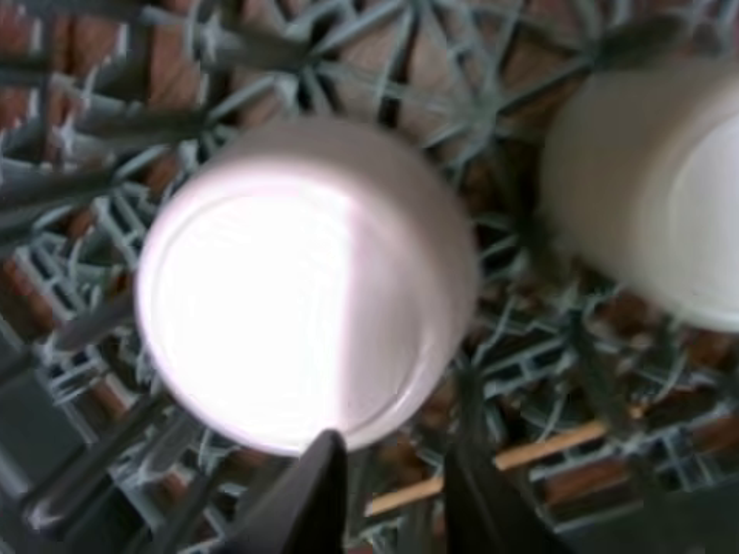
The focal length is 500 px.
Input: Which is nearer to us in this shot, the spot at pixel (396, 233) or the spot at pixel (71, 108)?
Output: the spot at pixel (396, 233)
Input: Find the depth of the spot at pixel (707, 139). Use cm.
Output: ~9.8 cm
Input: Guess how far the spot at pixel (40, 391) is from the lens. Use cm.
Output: ~26.1 cm
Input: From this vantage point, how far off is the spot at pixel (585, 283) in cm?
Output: ~20.0 cm
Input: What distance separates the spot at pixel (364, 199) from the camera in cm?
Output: ~12.2 cm
